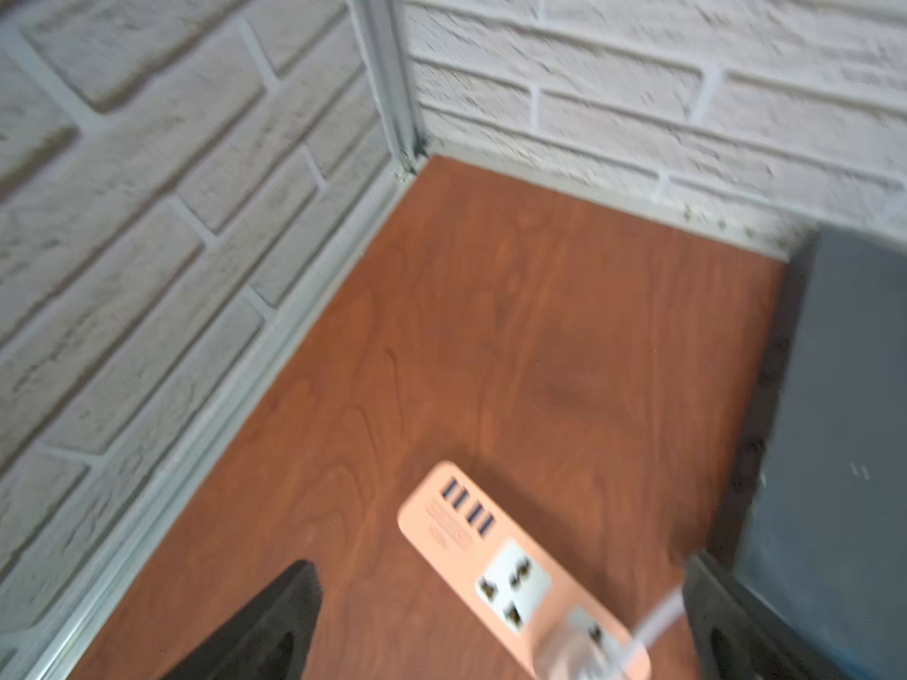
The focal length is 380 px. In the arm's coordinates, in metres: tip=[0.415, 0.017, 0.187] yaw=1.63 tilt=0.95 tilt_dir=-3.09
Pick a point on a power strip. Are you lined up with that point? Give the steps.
Power strip: pixel (504, 576)
Spot straight below the gripper: (506, 567)
Offset right in the image ≈ -0.001 m
Offset up in the image ≈ -0.004 m
Image right, in the arm's axes = (cos(yaw), sin(yaw)) = (cos(1.63), sin(1.63)) = (-0.059, 0.998)
Image up, in the arm's axes = (-sin(yaw), cos(yaw)) = (-0.998, -0.059)
Move = offset right * image right + offset up * image up = -0.001 * (-0.059, 0.998) + (-0.004) * (-0.998, -0.059) = (0.004, -0.001) m
New position = tip + move = (0.415, 0.017) + (0.004, -0.001) = (0.419, 0.016) m
Distance to move = sqrt(0.004^2 + (-0.001)^2) = 0.004 m
Lined up (within 0.02 m)? 0.004 < 0.02, so yes
